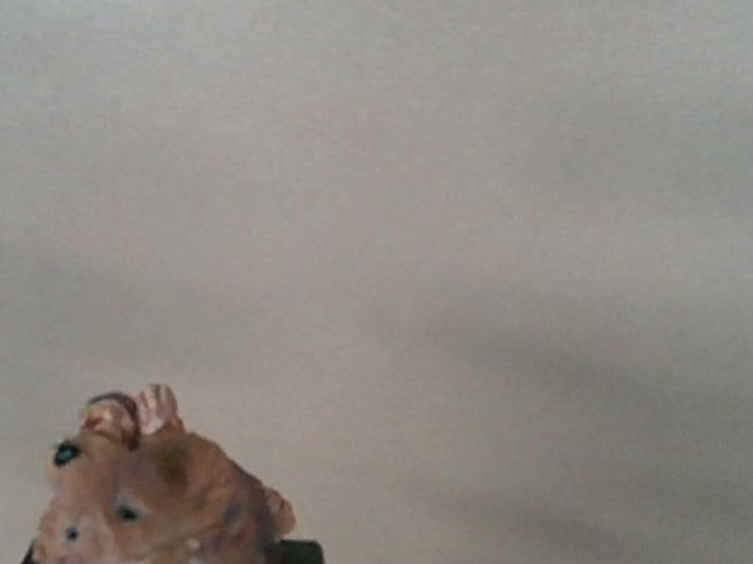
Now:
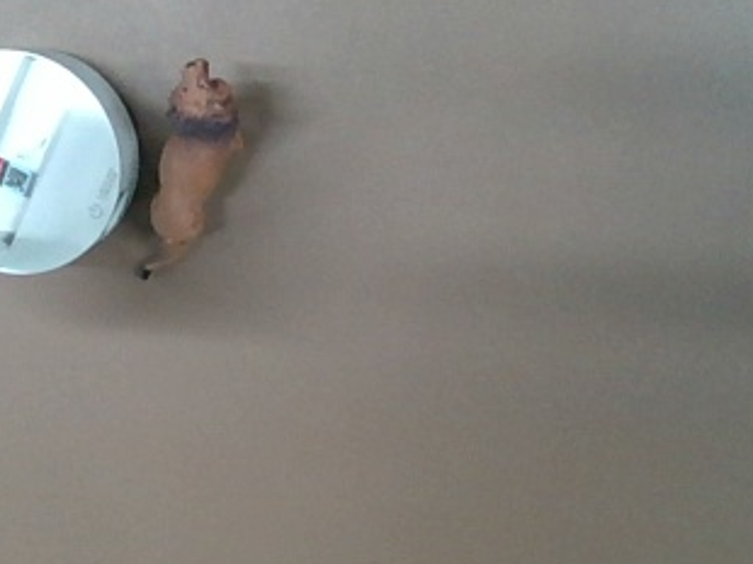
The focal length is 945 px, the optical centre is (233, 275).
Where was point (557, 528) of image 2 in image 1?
out of view
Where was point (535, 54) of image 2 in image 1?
out of view
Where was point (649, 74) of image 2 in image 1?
[355, 30]
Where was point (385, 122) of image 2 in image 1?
out of view
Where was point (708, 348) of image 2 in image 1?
[434, 483]
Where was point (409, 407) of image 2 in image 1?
[6, 503]
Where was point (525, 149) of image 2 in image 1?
[167, 134]
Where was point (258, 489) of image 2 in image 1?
out of view
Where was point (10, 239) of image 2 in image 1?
out of view
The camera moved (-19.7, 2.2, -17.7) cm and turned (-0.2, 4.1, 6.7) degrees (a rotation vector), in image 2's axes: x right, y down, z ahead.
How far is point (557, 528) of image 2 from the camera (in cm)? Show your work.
In image 1: out of view, so can't triangulate
Depth by eye ≈ 52.8 cm
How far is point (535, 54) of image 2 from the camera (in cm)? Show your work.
In image 1: out of view, so can't triangulate
Depth by eye ≈ 46.7 cm
